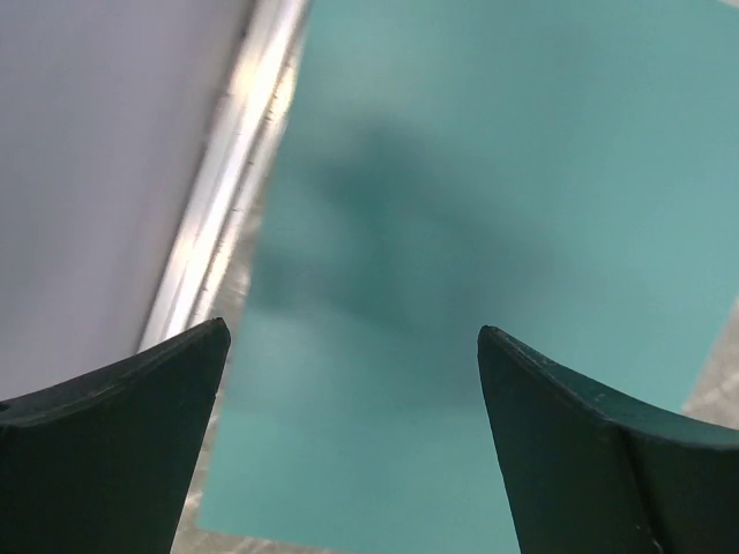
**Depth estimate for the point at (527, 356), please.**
Relative to the camera, the point at (527, 356) sits at a depth of 4.4 in.

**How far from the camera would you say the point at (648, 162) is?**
The camera is separated from the point at (648, 162) by 8.3 in.

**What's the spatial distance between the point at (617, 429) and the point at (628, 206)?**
Going straight from the point at (617, 429) to the point at (628, 206) covers 7.1 in.

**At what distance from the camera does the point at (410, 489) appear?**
The camera sees the point at (410, 489) at a depth of 10.1 in.

